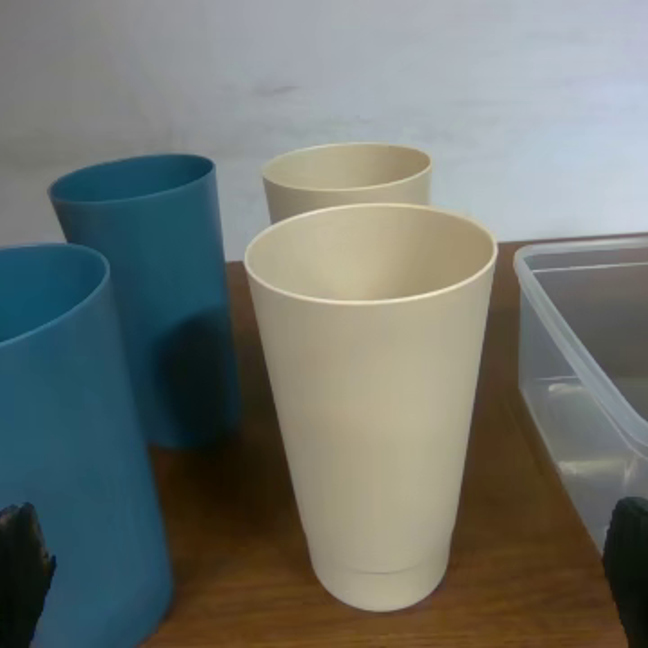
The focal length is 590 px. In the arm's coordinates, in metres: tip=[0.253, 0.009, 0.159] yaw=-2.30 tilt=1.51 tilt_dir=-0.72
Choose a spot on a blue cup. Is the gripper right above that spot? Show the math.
Blue cup: pixel (137, 206)
Where the gripper would land: below the picture
Error right in the picture ≈ -0.095 m
Error up in the picture ≈ 0.209 m
Picture right, in the arm's axes = (cos(yaw), sin(yaw)) = (cos(-2.30), sin(-2.30)) = (-0.666, -0.746)
Picture up, in the arm's axes = (-sin(yaw), cos(yaw)) = (0.746, -0.666)
Move = error right * picture right + error up * picture up = -0.095 * (-0.666, -0.746) + 0.209 * (0.746, -0.666) = (0.219, -0.068) m
Goal = tip + move = (0.253, 0.009) + (0.219, -0.068) = (0.472, -0.059) m
Length of the move = sqrt(0.219^2 + (-0.068)^2) = 0.229 m
Lined up (within 0.02 m)? 0.229 >= 0.02, so no
